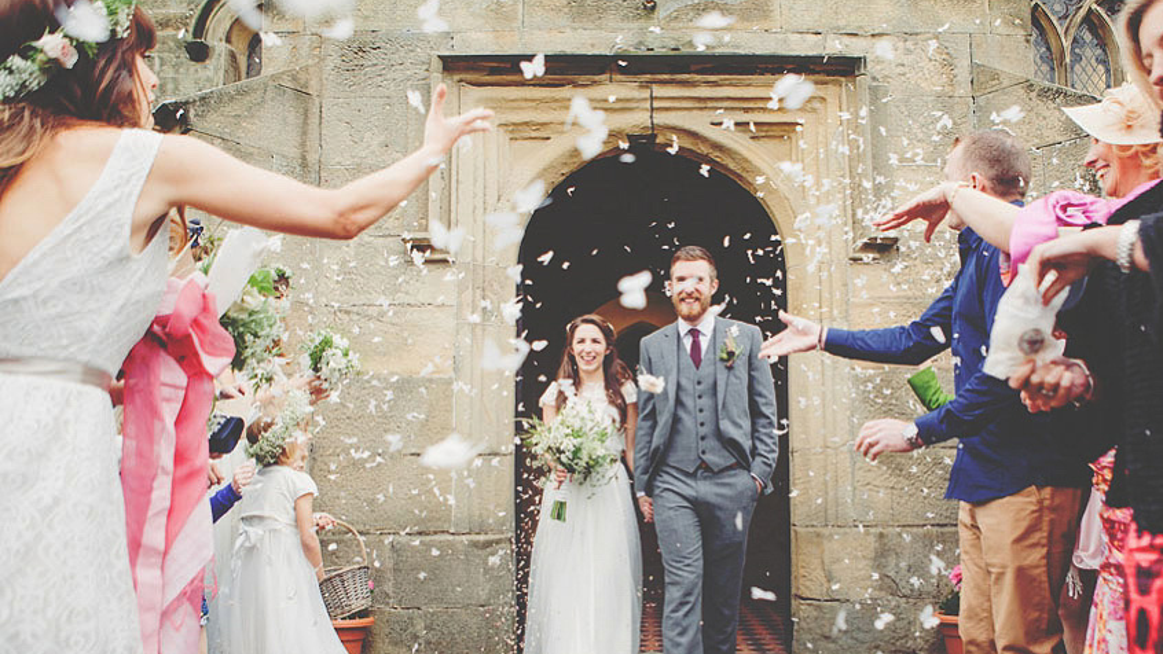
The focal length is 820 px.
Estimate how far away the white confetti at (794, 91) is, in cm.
576.2
